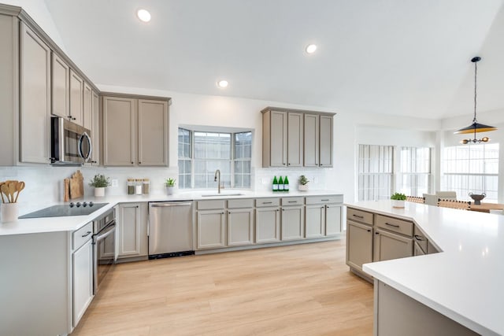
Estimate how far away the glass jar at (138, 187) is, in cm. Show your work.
Opposite edges: (138, 178), (138, 194)
Physical span across the view ≈ 26.2 cm
Apparent span = 194 - 178 = 16 px
Focal length ≈ 240 px
Depth = focal length · physical span / apparent span = 240 · 26.2 / 16 = 393.0 cm
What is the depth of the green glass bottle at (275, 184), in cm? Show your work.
Opposite edges: (275, 176), (275, 192)
Physical span across the view ≈ 31.5 cm
Apparent span = 192 - 176 = 16 px
Depth = focal length · physical span / apparent span = 240 · 31.5 / 16 = 472.5 cm
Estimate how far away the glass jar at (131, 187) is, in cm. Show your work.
Opposite edges: (131, 178), (131, 194)
Physical span across the view ≈ 27.1 cm
Apparent span = 194 - 178 = 16 px
Depth = focal length · physical span / apparent span = 240 · 27.1 / 16 = 406.5 cm
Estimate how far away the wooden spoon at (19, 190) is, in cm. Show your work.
Opposite edges: (21, 180), (16, 202)
Physical span across the view ≈ 18.3 cm
Apparent span = √((21 - 16)² + (202 - 180)²) = 23 px
Depth = focal length · physical span / apparent span = 240 · 18.3 / 23 = 191.0 cm
